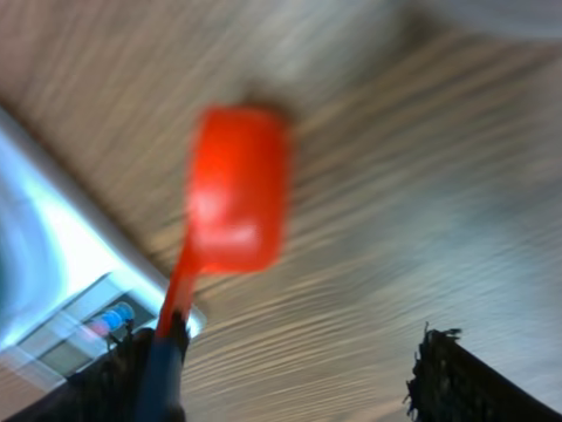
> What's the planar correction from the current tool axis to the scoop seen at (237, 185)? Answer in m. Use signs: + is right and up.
(-0.021, 0.024)
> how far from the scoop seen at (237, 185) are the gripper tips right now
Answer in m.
0.060
